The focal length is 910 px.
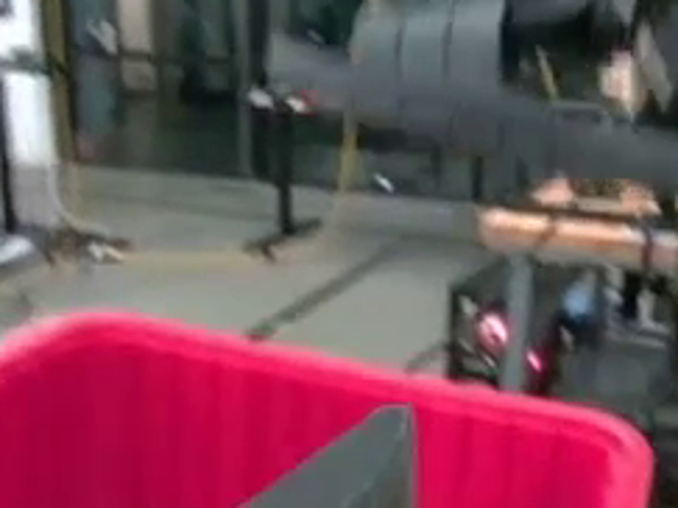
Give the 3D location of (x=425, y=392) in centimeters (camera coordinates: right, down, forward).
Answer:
(6.2, 9.7, 63.0)

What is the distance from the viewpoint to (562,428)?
59.4 cm

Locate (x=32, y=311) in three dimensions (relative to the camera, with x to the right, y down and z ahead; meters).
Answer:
(-1.204, 0.235, 3.893)

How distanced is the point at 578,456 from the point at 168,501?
0.329 metres

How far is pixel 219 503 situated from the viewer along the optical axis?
71.6 cm

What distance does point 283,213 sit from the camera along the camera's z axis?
5043mm

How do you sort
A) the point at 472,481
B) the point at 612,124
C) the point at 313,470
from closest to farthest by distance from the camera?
1. the point at 313,470
2. the point at 612,124
3. the point at 472,481

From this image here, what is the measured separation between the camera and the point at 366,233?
503.9 cm

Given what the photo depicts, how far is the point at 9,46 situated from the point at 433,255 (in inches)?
87.05

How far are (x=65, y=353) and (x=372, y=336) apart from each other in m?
2.932

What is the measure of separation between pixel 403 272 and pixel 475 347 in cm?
168.5

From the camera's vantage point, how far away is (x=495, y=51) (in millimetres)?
408

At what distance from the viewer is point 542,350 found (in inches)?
102.03

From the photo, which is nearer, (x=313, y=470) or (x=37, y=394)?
(x=313, y=470)

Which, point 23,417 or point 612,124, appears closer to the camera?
point 612,124

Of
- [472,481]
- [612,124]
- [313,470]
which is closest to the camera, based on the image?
[313,470]

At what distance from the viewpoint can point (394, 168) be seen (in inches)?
206.87

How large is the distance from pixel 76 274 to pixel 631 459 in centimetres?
407.4

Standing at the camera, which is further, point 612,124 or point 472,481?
point 472,481

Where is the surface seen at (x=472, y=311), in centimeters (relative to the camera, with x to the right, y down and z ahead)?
(40.6, 17.2, 268.4)

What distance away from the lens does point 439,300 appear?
399.0 cm

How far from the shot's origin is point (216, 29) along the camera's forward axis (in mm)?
5672

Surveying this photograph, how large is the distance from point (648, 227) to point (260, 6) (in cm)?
397.6
